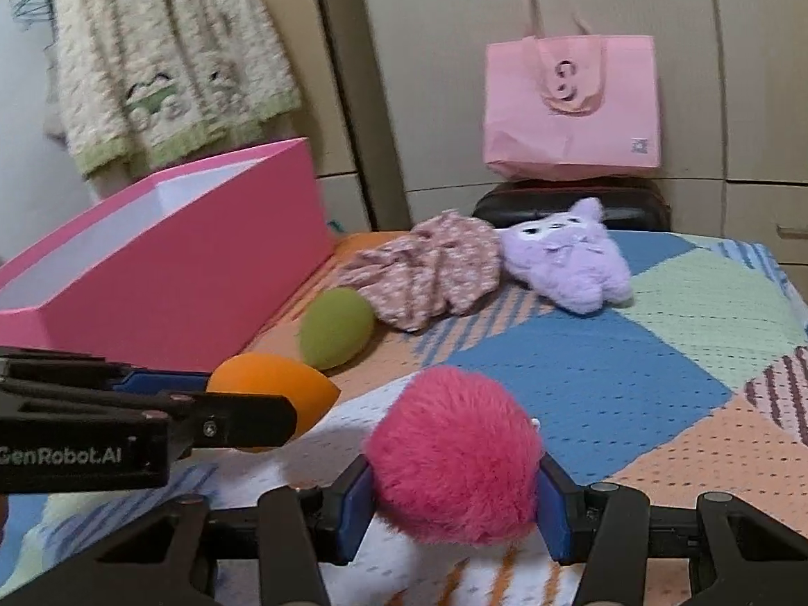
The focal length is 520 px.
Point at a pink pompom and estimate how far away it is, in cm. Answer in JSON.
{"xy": [452, 455], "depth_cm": 13.1}
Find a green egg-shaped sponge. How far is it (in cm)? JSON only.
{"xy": [337, 323], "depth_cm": 29.3}
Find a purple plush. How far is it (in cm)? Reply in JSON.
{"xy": [564, 255], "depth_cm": 30.5}
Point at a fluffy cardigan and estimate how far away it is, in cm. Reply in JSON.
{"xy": [171, 57], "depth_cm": 83.8}
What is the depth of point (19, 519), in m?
0.218
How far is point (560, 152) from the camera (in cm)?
85.2
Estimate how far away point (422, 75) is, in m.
0.977
